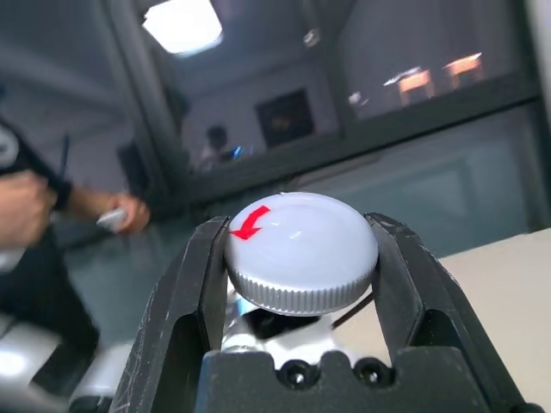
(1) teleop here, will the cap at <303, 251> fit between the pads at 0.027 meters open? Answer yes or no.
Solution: No.
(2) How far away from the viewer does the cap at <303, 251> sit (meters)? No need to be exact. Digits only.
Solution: 0.12
